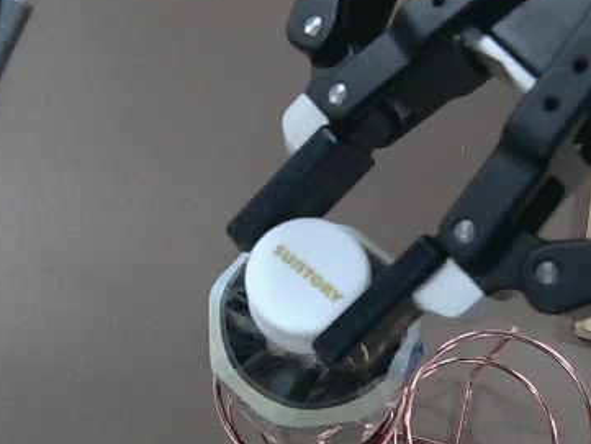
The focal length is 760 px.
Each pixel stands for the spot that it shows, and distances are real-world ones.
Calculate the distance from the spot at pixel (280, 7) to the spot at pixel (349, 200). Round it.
6 inches

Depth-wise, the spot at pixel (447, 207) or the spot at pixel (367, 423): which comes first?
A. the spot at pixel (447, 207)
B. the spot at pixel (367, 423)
B

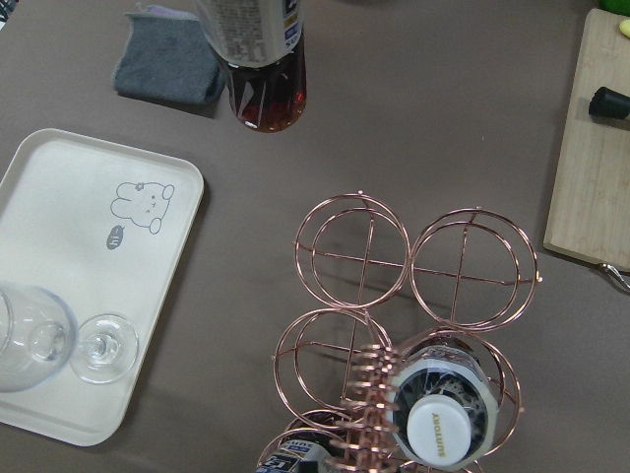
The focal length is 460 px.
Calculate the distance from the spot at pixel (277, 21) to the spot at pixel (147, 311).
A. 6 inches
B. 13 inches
B

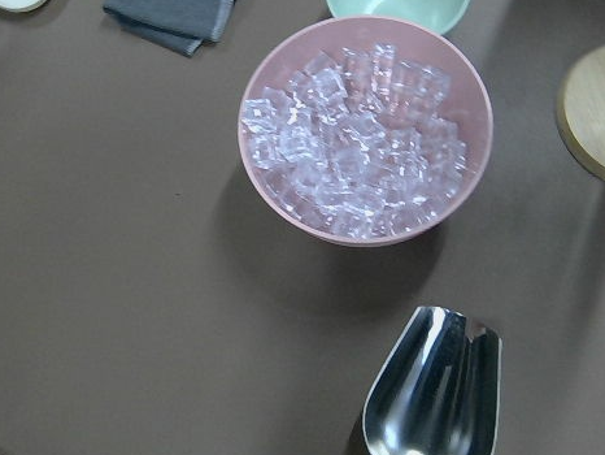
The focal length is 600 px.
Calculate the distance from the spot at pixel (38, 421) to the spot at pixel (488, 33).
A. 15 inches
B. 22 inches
B

